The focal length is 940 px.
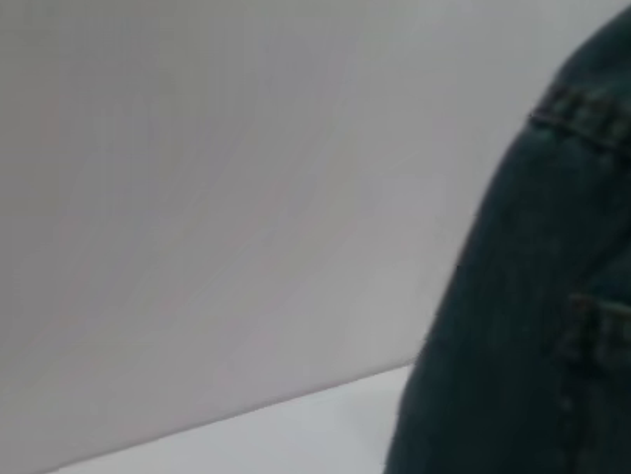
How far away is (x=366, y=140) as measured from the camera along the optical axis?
466 mm

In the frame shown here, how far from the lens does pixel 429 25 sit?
1.539 feet

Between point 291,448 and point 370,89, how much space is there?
175 millimetres

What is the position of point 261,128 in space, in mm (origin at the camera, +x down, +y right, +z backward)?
(-47, -23, -410)

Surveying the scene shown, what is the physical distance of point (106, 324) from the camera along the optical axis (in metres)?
0.39

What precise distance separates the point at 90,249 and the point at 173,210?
0.04 metres

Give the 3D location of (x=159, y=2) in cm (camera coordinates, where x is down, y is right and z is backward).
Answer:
(-8.4, -5.6, -34.8)

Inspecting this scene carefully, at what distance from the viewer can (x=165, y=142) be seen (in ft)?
1.23

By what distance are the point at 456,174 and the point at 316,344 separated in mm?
128

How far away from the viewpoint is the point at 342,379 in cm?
53.5

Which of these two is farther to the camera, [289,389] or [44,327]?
[289,389]

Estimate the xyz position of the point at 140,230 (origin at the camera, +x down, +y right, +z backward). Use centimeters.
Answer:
(-0.2, -7.0, -38.1)

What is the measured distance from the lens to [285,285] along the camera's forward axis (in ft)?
1.52

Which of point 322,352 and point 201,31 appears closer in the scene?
point 201,31

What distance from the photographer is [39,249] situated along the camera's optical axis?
1.147ft

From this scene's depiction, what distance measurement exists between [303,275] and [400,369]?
131 millimetres

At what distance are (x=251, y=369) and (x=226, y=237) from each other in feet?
0.27

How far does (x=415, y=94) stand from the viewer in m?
0.48

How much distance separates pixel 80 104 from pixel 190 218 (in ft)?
0.25

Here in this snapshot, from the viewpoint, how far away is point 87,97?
341mm
